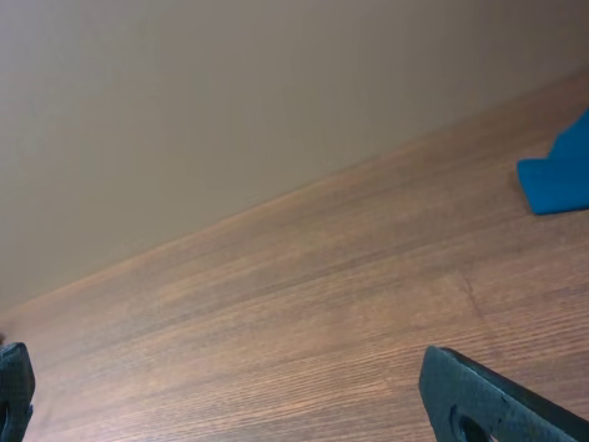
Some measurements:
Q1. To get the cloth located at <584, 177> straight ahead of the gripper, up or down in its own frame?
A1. Down

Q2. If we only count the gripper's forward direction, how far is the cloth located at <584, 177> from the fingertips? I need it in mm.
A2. About 255 mm

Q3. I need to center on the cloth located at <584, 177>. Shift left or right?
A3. Right

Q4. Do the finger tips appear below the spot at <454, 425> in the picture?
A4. No

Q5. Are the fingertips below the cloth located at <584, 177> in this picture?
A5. Yes

